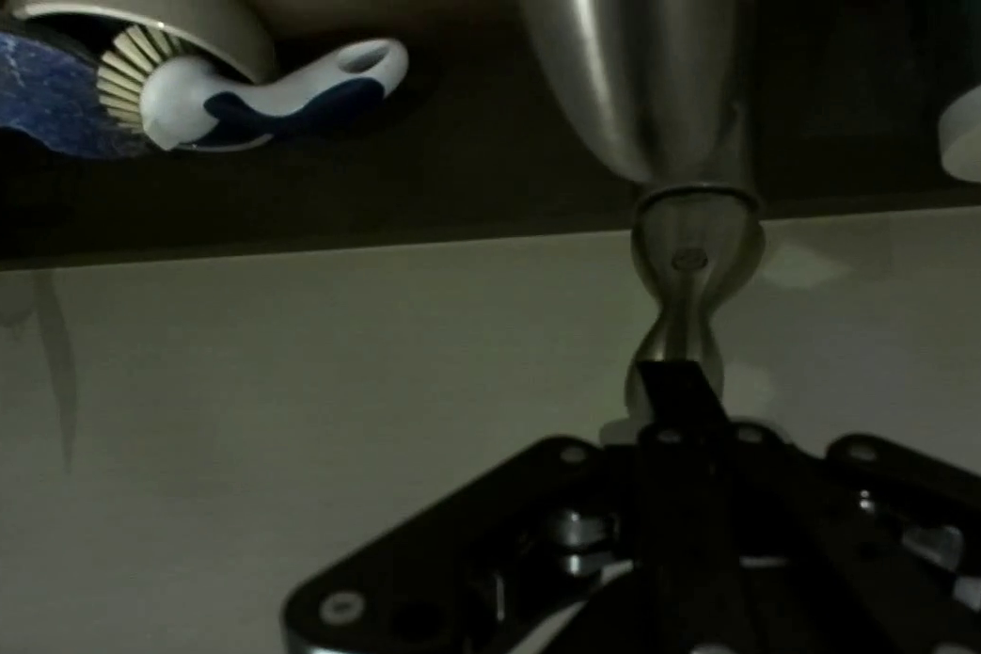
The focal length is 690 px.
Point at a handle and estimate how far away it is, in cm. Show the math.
Pixel: (344, 83)
Edge pixels: (212, 115), (406, 70)
Span in the image = √((406 - 212)² + (115 - 70)²) = 199 px
Real span ≈ 10.4 cm
Depth = focal length × real span / span in the image = 690 × 10.4 / 199 = 36.1 cm
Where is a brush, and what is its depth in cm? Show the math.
Pixel: (169, 100)
Edge pixels: (97, 85), (383, 100)
Span in the image = √((383 - 97)² + (100 - 85)²) = 286 px
Real span ≈ 14.0 cm
Depth = focal length × real span / span in the image = 690 × 14.0 / 286 = 33.8 cm
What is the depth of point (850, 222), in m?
0.346
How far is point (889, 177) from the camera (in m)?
0.330
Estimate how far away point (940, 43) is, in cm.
29.1
